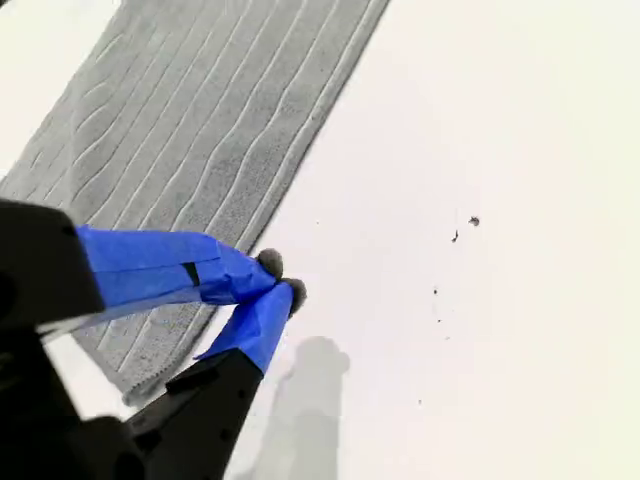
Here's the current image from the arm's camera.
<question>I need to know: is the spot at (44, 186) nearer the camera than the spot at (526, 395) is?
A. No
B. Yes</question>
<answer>A</answer>
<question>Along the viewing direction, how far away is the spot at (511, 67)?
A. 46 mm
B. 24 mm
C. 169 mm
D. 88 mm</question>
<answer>C</answer>
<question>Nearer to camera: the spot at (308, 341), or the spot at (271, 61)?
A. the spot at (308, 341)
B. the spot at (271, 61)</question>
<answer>A</answer>
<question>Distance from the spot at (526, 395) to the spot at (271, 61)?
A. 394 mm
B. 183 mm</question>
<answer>B</answer>
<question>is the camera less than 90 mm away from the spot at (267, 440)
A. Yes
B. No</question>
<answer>B</answer>
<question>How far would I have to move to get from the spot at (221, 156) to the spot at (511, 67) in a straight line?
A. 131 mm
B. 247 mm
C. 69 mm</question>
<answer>A</answer>
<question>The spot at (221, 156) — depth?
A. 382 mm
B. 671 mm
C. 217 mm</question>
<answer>C</answer>
